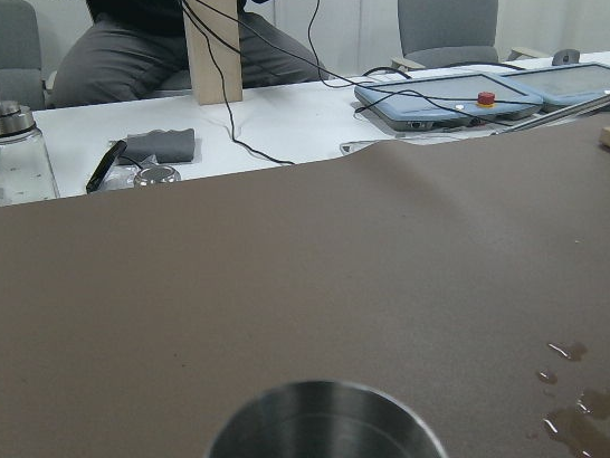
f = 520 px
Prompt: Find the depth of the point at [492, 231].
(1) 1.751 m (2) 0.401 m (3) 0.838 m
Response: 2

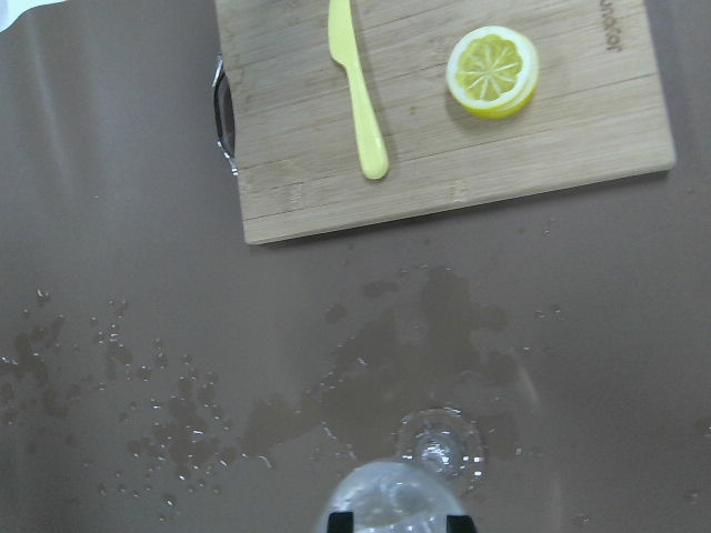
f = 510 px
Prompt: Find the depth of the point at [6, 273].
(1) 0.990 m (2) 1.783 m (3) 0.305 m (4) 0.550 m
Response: 4

